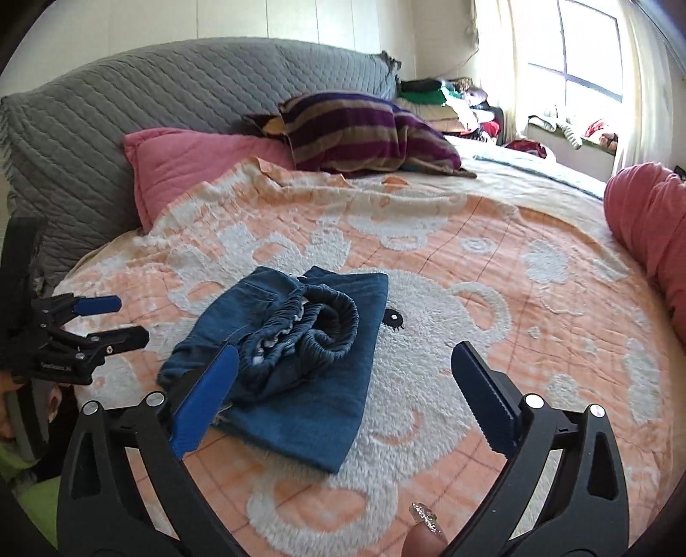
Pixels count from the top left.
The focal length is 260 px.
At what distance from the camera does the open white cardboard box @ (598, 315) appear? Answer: not found
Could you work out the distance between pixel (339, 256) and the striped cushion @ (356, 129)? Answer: about 0.432 m
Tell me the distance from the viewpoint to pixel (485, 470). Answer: about 0.146 m
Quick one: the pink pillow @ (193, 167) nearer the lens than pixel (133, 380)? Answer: nope
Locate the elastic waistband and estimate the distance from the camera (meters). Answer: (326, 317), 0.243 m
